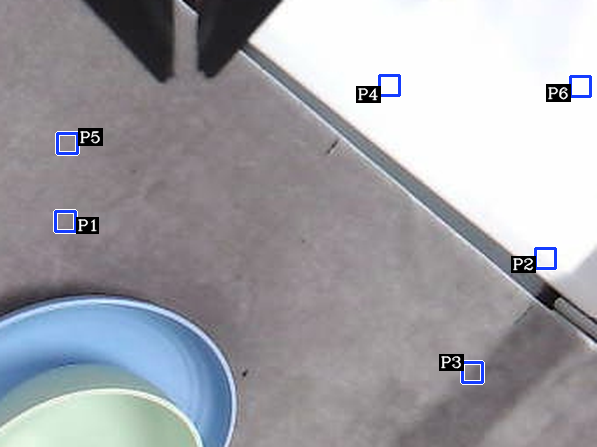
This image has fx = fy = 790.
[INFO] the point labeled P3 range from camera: 23.4 in.
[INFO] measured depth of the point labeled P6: 19.8 in.
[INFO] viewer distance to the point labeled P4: 17.5 in.
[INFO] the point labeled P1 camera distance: 15.7 in.
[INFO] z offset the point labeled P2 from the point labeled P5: 7.1 in.
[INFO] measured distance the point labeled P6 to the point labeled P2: 4.8 in.
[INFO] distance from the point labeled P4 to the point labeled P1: 7.5 in.
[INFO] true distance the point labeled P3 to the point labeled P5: 13.9 in.
